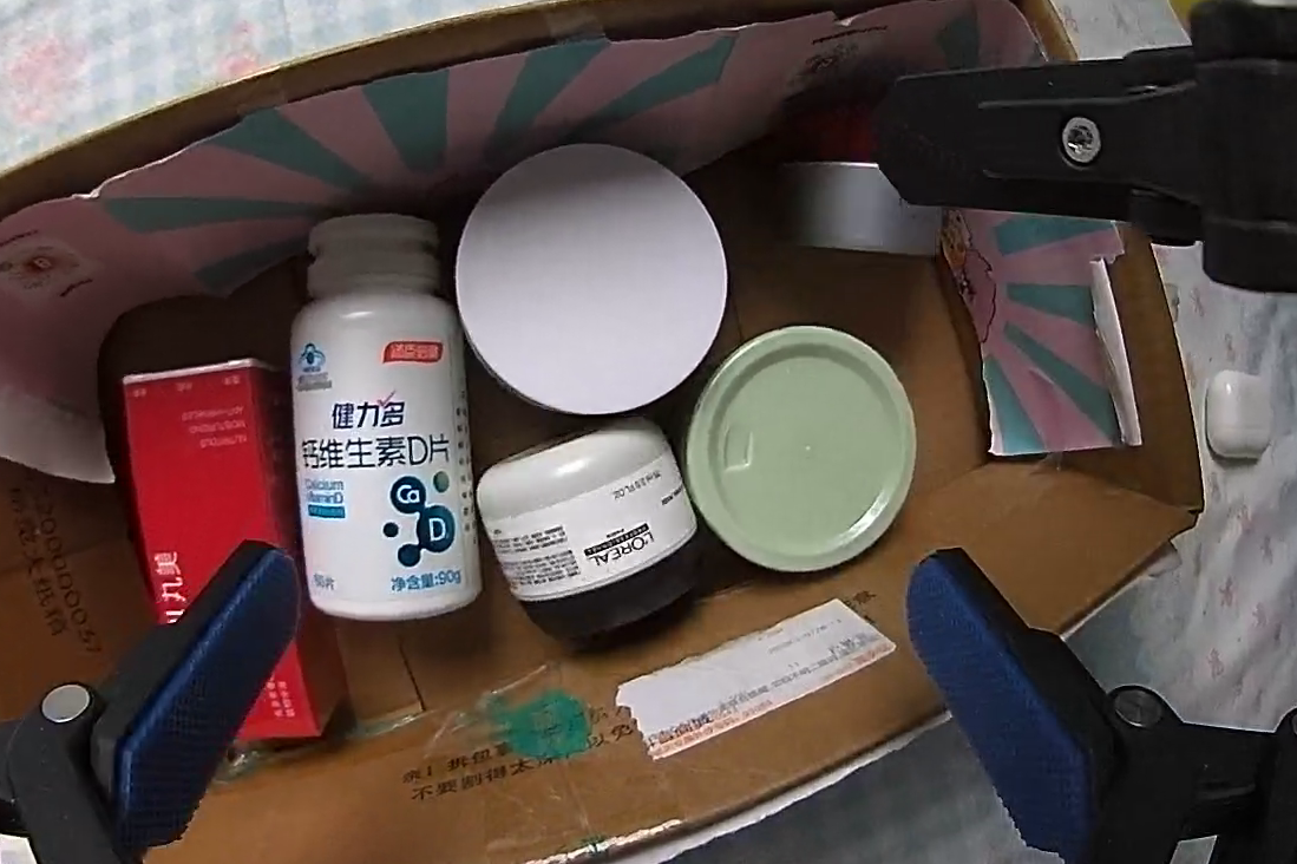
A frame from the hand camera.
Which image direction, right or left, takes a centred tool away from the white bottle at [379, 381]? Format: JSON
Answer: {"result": "right"}
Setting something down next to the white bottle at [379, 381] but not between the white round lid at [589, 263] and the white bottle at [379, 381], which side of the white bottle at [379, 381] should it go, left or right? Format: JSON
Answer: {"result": "left"}
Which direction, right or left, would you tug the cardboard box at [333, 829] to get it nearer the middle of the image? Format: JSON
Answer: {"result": "right"}
